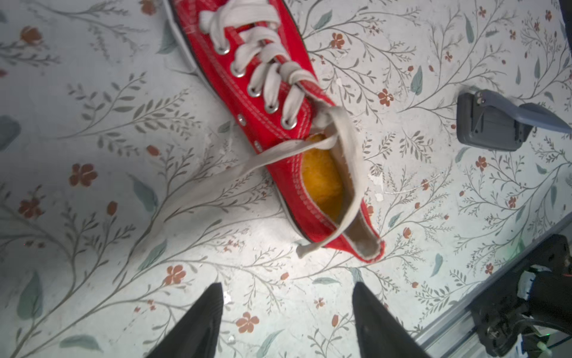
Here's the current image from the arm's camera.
(1) What's the camera depth reading for the point at [96, 56]? (in m) No need to be exact.
Solution: around 0.15 m
(2) Report the depth value at the point at [286, 181]. (in m) No need to be exact.
Solution: around 0.13 m
(3) What's the depth to the point at [230, 276]? (in m) No need to be exact.
Solution: around 0.17 m
(4) Work out how far the point at [293, 106] is from the camera's viewpoint. (in m) No need to be exact.
Solution: around 0.12 m
